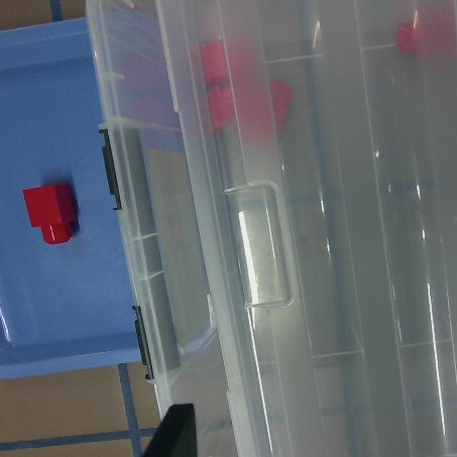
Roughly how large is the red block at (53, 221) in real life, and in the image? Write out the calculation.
Actual size ≈ 5.7 cm
Endpoints: (47, 185), (58, 243)
Apparent size = √((58 − 47)² + (243 − 185)²) = 59 px
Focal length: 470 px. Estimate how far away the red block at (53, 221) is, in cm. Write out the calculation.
Distance = focal length × actual size ÷ apparent size = 470 × 5.7 ÷ 59 = 45.4 cm
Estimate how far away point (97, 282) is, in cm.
47.9
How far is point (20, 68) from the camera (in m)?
0.444
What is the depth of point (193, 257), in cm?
38.4
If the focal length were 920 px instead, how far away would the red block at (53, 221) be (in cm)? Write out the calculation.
Distance = focal length × actual size ÷ apparent size = 920 × 5.7 ÷ 59 = 88.9 cm
